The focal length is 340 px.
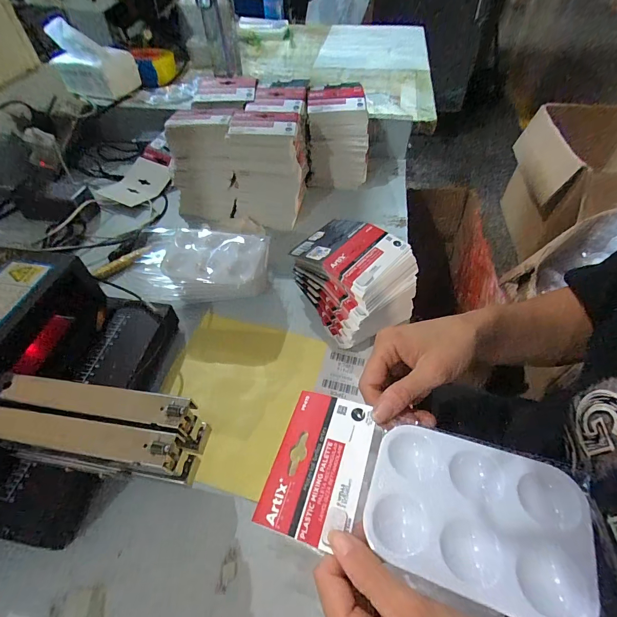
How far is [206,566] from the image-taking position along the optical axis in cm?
30.7

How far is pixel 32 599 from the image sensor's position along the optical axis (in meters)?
0.291

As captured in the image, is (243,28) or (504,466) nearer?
(504,466)

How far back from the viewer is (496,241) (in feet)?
4.853

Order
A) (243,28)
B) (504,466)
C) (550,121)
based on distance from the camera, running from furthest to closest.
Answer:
(550,121) > (243,28) > (504,466)

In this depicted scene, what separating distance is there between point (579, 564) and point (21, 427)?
396mm

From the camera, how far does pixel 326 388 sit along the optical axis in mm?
413

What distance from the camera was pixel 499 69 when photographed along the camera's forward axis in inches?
85.24

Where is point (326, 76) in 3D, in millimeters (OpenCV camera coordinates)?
(50, -632, 938)

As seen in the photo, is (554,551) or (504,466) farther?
(504,466)

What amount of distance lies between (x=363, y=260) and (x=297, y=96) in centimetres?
38.1

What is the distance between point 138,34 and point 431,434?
4.452ft

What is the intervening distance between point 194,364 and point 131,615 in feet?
0.778

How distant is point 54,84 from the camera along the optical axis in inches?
29.33

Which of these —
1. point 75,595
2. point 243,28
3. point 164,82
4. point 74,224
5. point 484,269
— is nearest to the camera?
point 75,595

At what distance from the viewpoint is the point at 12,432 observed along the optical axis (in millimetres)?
278

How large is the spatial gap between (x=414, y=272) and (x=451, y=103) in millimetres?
1843

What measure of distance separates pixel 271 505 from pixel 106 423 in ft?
0.492

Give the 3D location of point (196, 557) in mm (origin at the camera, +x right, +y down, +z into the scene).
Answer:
(-102, 227, 313)

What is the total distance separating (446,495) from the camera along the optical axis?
8.68 inches

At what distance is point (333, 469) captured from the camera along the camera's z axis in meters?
0.241

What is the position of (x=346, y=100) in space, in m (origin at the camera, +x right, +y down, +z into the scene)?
(0.066, -0.363, 0.599)

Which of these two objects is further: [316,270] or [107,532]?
[316,270]
